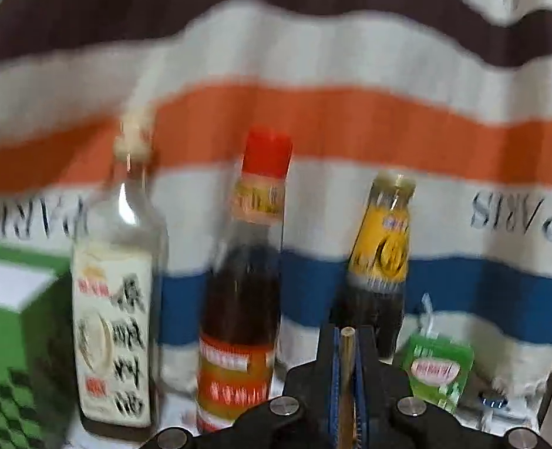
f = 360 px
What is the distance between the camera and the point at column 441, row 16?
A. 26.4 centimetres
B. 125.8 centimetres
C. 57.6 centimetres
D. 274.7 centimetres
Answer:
A. 26.4 centimetres
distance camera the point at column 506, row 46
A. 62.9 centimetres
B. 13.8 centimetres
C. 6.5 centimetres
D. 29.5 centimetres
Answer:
D. 29.5 centimetres
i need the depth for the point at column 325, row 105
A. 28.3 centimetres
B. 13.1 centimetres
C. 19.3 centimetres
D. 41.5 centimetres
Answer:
A. 28.3 centimetres
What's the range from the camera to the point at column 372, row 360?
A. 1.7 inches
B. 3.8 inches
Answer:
B. 3.8 inches
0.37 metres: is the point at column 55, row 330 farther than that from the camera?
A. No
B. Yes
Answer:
A. No
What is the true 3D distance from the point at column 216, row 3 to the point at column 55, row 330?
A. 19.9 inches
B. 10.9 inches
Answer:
B. 10.9 inches
